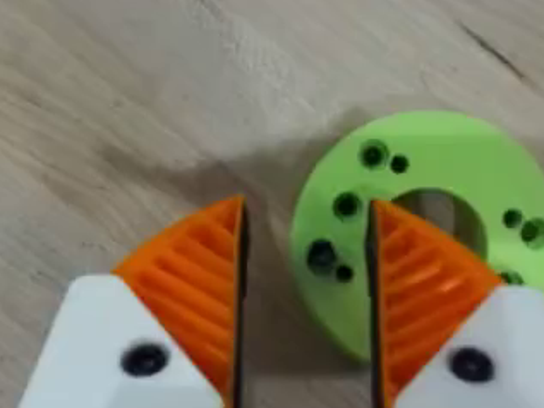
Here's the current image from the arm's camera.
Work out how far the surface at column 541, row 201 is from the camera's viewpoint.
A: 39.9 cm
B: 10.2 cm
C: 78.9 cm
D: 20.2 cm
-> D
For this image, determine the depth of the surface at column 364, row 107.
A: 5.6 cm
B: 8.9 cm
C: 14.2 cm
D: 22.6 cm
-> D
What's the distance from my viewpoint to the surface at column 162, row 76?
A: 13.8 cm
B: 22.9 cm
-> B
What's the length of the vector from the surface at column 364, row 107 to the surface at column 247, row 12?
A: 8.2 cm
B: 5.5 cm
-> B
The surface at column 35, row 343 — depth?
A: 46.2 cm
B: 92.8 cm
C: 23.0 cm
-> C
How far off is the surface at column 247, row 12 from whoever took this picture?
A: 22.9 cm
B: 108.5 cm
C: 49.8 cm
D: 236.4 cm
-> A
